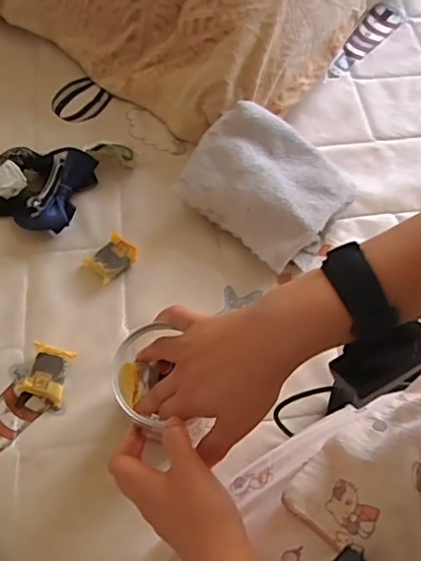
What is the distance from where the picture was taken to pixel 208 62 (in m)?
0.608

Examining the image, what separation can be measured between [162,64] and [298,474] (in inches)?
18.76

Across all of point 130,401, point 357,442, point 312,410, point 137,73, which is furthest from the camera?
point 137,73

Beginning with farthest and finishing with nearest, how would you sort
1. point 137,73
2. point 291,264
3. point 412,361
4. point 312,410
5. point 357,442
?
point 137,73
point 291,264
point 312,410
point 357,442
point 412,361

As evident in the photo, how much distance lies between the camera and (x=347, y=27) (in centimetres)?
72.0

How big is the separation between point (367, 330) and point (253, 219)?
0.829 feet

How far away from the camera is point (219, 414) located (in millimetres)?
374

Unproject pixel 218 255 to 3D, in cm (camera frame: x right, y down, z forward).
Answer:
(0.7, -2.6, 59.9)

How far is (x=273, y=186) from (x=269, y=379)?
0.899 feet

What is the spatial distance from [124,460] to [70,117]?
449 millimetres

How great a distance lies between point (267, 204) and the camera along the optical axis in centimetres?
57.3

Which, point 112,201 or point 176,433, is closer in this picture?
point 176,433

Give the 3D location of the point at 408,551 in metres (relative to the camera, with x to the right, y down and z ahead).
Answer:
(0.121, 0.167, 0.350)

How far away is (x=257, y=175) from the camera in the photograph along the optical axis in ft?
1.896

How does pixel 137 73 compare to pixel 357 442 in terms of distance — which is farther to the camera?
pixel 137 73

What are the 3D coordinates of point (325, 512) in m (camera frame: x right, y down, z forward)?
(0.076, 0.156, 0.377)

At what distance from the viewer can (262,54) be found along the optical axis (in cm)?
61.3

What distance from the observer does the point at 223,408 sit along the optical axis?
37.1 centimetres

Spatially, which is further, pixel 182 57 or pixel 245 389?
pixel 182 57

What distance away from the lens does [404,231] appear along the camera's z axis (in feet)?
1.161

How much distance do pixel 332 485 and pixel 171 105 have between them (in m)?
0.454

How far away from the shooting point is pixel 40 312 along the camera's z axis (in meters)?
0.563

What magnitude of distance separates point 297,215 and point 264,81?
0.172m
